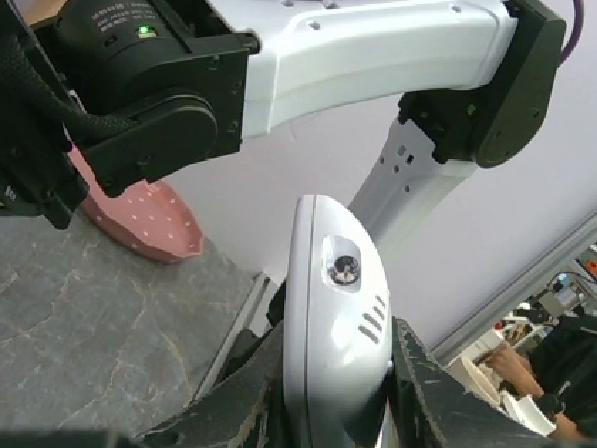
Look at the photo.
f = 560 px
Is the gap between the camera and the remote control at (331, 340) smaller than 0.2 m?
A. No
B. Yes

B

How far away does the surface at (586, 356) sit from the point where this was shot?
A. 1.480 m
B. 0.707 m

A

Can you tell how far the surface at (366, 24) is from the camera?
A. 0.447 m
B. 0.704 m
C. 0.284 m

C

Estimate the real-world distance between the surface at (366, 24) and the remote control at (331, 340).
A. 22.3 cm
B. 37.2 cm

A

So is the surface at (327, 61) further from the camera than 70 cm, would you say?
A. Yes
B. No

B

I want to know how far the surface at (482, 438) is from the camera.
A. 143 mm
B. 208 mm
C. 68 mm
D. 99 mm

C

